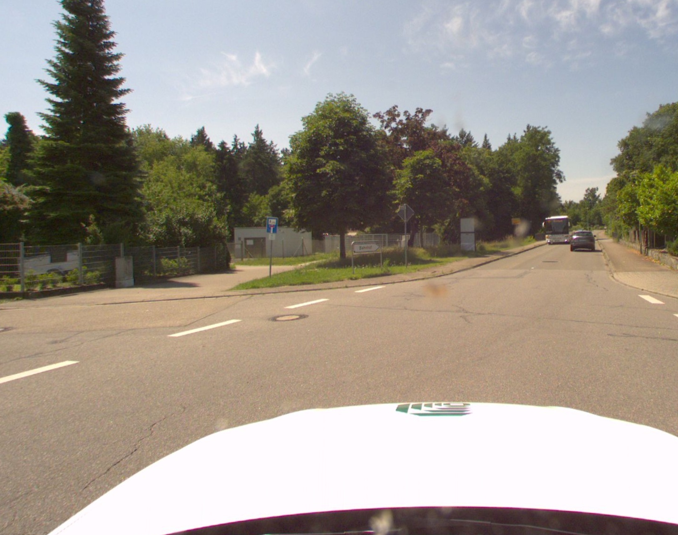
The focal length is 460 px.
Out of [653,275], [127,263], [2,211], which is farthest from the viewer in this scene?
[2,211]

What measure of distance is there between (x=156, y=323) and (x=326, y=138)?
17060mm

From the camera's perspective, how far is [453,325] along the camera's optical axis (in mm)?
7380

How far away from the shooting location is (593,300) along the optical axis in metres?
9.29

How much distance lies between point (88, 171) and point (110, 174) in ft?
2.56

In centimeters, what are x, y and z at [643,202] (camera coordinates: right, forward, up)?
(1441, 1908, 296)

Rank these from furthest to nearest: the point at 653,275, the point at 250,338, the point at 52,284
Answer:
the point at 52,284 → the point at 653,275 → the point at 250,338

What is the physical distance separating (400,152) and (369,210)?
10218 mm

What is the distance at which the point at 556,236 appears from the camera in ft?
156

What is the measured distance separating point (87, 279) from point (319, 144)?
42.4 ft

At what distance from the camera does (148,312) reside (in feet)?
36.9

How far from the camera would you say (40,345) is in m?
8.35

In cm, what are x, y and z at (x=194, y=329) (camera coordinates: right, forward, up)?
(-239, 873, -104)

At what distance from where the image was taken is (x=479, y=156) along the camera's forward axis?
69.3 metres

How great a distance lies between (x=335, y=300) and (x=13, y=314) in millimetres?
7507

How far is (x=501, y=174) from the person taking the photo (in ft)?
217

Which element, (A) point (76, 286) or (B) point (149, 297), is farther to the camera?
(A) point (76, 286)

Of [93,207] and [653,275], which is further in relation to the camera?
[93,207]

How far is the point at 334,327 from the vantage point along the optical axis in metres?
7.90

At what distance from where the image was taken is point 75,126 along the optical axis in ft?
71.5

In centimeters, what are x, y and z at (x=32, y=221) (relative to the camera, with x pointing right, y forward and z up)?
(-1209, 2133, 198)

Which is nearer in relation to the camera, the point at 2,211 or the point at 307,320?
the point at 307,320

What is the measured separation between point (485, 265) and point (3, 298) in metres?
17.8
